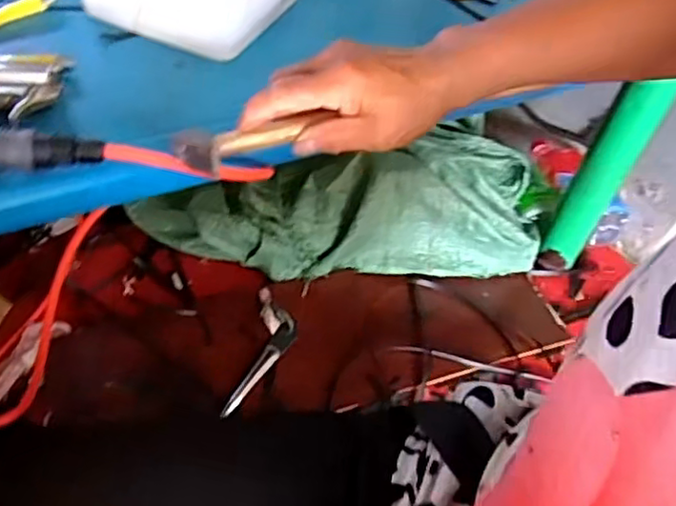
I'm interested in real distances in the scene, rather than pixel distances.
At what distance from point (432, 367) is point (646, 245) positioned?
1.528 feet

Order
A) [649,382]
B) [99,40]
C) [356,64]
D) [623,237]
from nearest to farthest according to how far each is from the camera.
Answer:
1. [649,382]
2. [356,64]
3. [99,40]
4. [623,237]

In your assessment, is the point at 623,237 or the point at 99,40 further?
the point at 623,237

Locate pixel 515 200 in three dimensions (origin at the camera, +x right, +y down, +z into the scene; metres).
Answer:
(0.270, -0.087, 1.057)

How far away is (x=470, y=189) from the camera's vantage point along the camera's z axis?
3.370 ft

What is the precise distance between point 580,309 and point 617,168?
0.727ft

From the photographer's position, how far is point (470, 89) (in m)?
0.384

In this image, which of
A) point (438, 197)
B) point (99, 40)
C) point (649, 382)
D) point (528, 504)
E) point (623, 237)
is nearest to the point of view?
point (649, 382)

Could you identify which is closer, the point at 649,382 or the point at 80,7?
the point at 649,382

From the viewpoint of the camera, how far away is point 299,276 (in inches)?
39.89

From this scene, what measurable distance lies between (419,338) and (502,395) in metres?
0.551

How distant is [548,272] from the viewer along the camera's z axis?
1.120 meters

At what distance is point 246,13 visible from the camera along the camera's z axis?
0.517 m

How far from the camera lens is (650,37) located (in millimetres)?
374

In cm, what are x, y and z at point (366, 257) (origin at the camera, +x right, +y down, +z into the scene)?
(3.9, 0.4, 102.7)

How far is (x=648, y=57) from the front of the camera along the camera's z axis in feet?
1.254

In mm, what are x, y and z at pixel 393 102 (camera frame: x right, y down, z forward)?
(30, -87, 370)

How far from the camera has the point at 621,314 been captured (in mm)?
245

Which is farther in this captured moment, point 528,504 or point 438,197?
point 438,197

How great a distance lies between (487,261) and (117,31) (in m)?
0.692

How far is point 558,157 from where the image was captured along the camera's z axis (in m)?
1.208

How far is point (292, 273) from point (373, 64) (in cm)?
65.9

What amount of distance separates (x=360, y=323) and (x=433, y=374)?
11.9cm
